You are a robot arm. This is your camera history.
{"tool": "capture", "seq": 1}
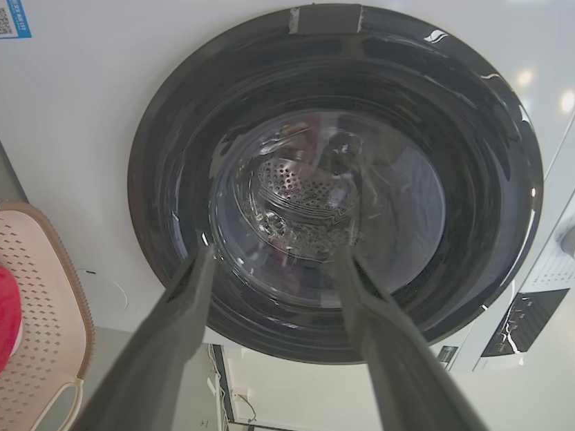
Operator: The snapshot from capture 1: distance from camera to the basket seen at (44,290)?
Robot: 448mm
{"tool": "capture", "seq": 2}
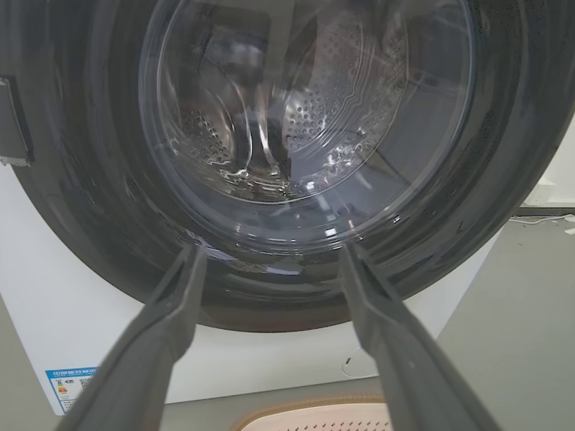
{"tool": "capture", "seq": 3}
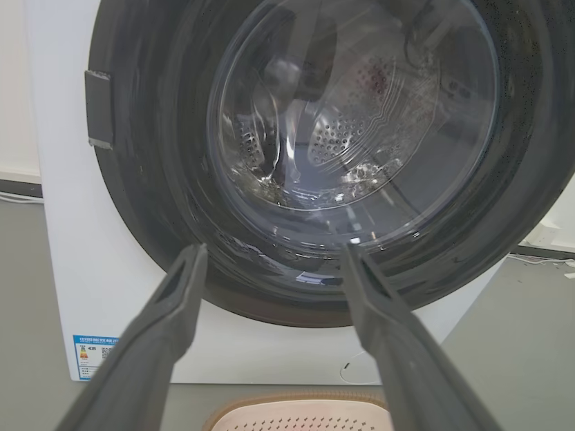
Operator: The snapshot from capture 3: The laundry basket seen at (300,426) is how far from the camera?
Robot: 462mm
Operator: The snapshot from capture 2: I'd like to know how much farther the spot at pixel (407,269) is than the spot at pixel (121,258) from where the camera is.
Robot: 87mm
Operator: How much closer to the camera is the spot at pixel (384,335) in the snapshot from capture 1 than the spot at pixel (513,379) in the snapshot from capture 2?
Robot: 568mm
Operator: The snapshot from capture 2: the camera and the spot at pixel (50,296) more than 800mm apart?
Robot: nope
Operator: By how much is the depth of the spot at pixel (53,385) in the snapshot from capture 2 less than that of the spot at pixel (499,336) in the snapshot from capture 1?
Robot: 134mm
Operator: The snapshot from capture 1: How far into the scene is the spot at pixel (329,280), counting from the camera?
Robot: 515mm
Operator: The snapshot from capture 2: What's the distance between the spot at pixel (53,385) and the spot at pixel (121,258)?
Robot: 259mm
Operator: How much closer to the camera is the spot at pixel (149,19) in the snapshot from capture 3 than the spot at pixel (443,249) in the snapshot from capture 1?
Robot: 180mm
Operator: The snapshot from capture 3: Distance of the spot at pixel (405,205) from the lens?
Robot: 422mm
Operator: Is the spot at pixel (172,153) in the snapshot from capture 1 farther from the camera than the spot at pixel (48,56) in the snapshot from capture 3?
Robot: yep
